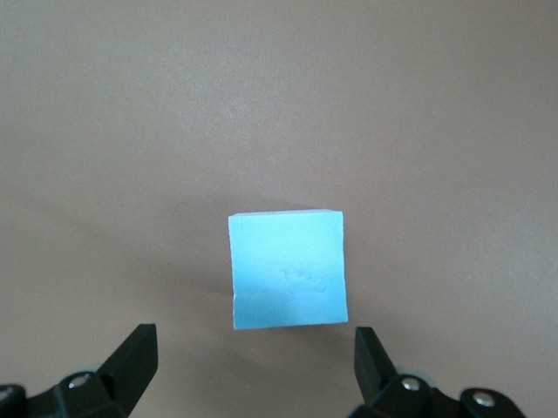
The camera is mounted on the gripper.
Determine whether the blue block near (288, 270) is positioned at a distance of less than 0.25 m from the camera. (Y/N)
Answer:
Y
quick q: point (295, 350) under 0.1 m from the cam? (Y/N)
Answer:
N
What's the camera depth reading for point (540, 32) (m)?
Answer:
about 0.241 m
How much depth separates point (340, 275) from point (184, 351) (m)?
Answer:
about 0.048 m
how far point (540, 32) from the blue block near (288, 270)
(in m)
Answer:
about 0.251 m
